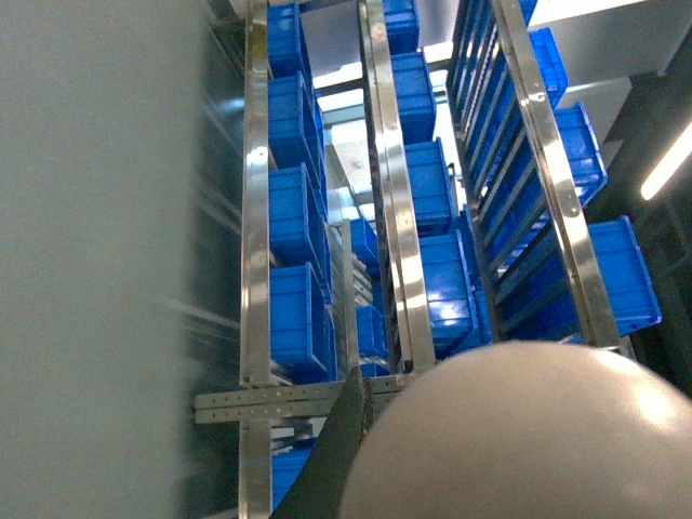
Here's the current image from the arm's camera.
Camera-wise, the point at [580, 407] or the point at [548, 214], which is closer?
point at [580, 407]
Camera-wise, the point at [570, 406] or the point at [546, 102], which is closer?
point at [570, 406]
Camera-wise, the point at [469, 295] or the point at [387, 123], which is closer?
point at [469, 295]
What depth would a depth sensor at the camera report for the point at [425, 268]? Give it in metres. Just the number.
1.58
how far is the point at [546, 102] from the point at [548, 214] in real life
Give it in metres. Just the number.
0.44
